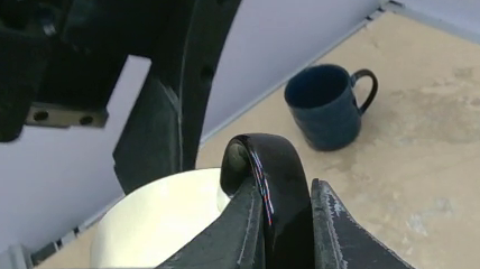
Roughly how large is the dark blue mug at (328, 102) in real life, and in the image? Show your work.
True size ~ 11.6 cm
Edge pixels: (321, 151), (335, 65)
Size in pixels = sqrt((335 - 321)**2 + (151 - 65)**2) = 87 px
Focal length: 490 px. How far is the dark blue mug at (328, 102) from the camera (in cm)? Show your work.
Distance = focal length * true size / size in pixels = 490 * 11.6 / 87 = 65.3 cm
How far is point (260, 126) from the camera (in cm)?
74.6
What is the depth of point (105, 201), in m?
0.78
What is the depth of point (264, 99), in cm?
80.4
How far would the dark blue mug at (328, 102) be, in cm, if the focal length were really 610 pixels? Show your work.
Distance = focal length * true size / size in pixels = 610 * 11.6 / 87 = 81.3 cm
